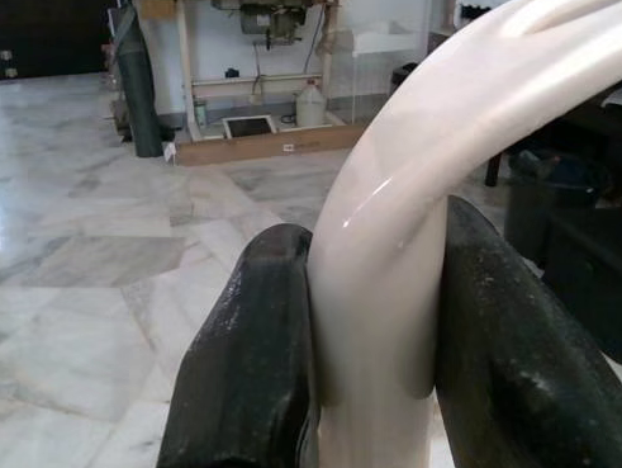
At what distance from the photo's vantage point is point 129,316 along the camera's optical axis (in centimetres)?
133.9

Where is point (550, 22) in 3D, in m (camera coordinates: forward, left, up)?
(0.073, -0.034, 0.030)

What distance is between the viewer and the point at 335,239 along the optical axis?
0.220 ft

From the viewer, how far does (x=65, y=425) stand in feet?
3.365

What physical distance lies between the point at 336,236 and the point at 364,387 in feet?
0.081

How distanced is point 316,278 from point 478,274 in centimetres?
2.2

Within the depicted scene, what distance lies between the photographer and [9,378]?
1145mm

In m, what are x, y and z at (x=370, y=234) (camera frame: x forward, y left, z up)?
(0.063, -0.007, 0.000)

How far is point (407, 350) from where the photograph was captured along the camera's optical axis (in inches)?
2.88

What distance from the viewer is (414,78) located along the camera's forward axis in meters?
0.073

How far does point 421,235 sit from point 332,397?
31 millimetres

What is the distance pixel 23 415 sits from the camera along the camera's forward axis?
1.050 meters

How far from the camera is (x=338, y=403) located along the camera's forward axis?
0.079m

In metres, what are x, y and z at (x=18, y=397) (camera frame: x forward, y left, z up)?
(1.092, 0.632, -0.354)

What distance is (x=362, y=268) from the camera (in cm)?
6.5
